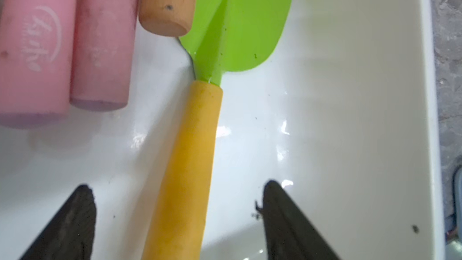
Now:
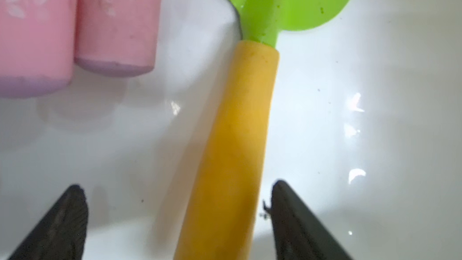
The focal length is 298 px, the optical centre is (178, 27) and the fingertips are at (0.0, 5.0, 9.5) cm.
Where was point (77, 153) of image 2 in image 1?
[60, 176]
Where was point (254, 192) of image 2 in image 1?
[205, 201]
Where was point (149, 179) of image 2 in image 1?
[120, 197]
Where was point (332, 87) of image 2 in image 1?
[266, 115]
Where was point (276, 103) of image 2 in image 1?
[221, 129]
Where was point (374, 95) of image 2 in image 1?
[296, 120]
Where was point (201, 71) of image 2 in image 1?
[163, 105]
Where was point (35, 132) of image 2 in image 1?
[25, 160]
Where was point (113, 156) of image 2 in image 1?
[91, 178]
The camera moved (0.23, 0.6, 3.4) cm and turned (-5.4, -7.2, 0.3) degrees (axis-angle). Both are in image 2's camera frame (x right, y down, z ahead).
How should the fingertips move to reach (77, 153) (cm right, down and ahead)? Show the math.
In image 1: (60, 176)
Lens distortion: small
Corrected for the turn = (60, 176) rotated by (5.4, 7.2, -0.3) degrees = (106, 138)
Disparity in x = 106 − 77 = 29 px
Pixels from centre = 106 − 178 = -72 px
Depth = (focal length × move right − pixels from centre × move ahead) / disparity = (298 × 0.23 − (-72) × 3.4) / 29 = (68.54 − (-244.8)) / 29 = 313.34 / 29 = 10.8 cm
Right of the camera ≈ -3.7 cm
Down from the camera ≈ 4.3 cm
Offset = (right, down, depth) − fingertips = (-3.7, 4.3, 10.8) − (0.0, 5.0, 9.5) = (-3.7, -0.7, 1.3) cm
Between the fingers? maybe
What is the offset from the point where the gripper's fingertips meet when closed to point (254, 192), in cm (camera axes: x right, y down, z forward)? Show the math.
In image 1: (205, 201)
Lens distortion: small, but non-square pixels can throw off triangulation
Depth by eye ≈ 10.5 cm
Right of the camera ≈ 2.7 cm
Down from the camera ≈ 5.5 cm
Offset = (right, down, depth) − fingertips = (2.7, 5.5, 10.5) − (0.0, 5.0, 9.5) = (2.7, 0.5, 1.0) cm
Between the fingers? maybe
